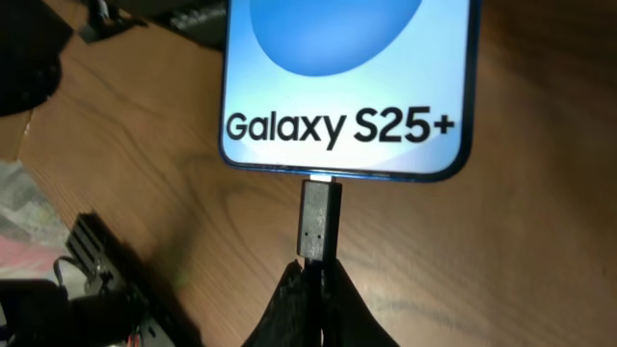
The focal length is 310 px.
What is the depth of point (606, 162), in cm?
21.5
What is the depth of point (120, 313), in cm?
37.1
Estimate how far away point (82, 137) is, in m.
0.564
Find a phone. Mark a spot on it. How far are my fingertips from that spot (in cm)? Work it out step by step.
Where the fingertips would meet: at (304, 287), depth ~ 9.5 cm
Phone: at (350, 76), depth ~ 7.9 cm
Ahead = object depth - fingertip depth = 7.9 - 9.5 = -1.6 cm
Right of the fingertips ~ 1.2 cm
Down from the fingertips ~ -5.9 cm
Total distance = sqrt(ahead**2 + right**2 + down**2) = sqrt((-1.6)**2 + 1.2**2 + (-5.9)**2) = 6.2 cm
